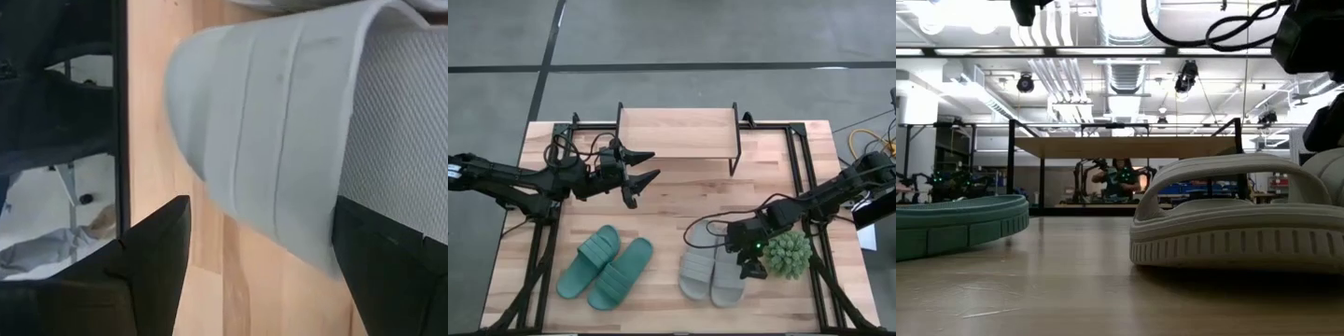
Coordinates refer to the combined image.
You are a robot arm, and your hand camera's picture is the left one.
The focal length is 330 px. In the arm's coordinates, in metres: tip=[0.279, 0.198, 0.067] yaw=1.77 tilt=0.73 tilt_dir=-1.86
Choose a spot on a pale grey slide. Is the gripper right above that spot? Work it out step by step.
Pale grey slide: at (268, 125)
Spot straight below the gripper: (288, 201)
Error right in the image ≈ -0.010 m
Error up in the image ≈ 0.028 m
Image right, in the arm's axes = (cos(yaw), sin(yaw)) = (cos(1.77), sin(1.77)) = (-0.198, 0.980)
Image up, in the arm's axes = (-sin(yaw), cos(yaw)) = (-0.980, -0.198)
Move = error right · image right + error up · image up = -0.010 · (-0.198, 0.980) + 0.028 · (-0.980, -0.198) = (-0.025, -0.015) m
New position = tip + move = (0.279, 0.198) + (-0.025, -0.015) = (0.254, 0.183) m
Length of the move = √((-0.025)² + (-0.015)²) = 0.029 m
Lined up (within 0.02 m)? 0.029 ≥ 0.02, so no
